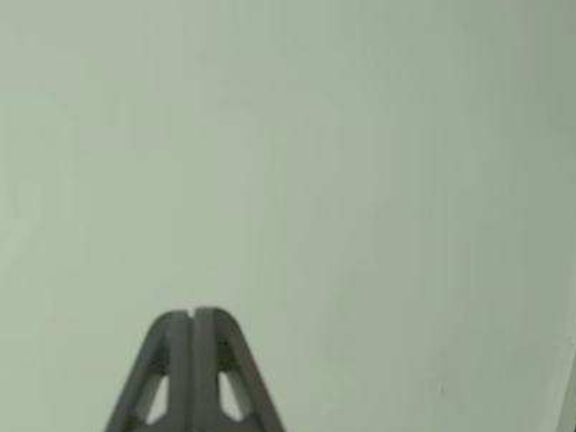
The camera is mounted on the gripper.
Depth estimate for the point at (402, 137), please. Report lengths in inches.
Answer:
Approximately 25.0 in.
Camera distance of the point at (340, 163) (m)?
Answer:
0.632 m.
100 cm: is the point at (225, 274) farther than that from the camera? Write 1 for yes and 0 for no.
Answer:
0
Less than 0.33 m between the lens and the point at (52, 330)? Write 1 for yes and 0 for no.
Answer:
0
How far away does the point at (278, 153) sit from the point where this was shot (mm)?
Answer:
About 617 mm from the camera.
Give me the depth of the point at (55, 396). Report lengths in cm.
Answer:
About 66.7 cm.
